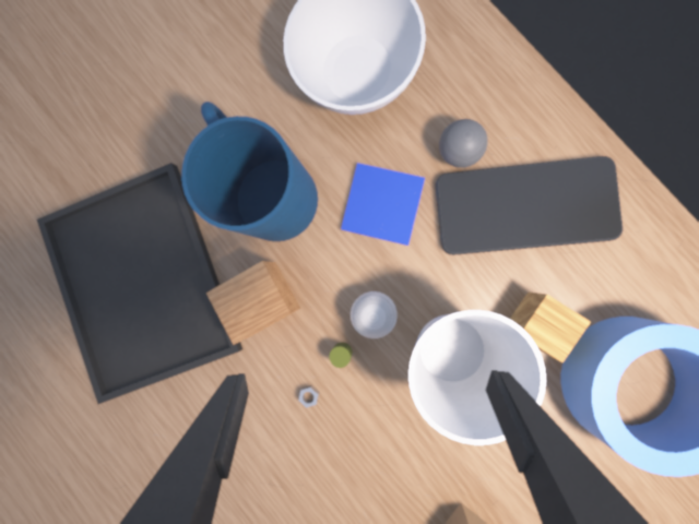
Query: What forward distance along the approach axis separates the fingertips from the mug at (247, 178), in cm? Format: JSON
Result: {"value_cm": 25.2}
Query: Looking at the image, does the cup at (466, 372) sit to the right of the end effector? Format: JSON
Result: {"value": true}
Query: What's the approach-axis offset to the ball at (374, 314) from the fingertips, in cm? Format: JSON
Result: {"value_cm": 14.3}
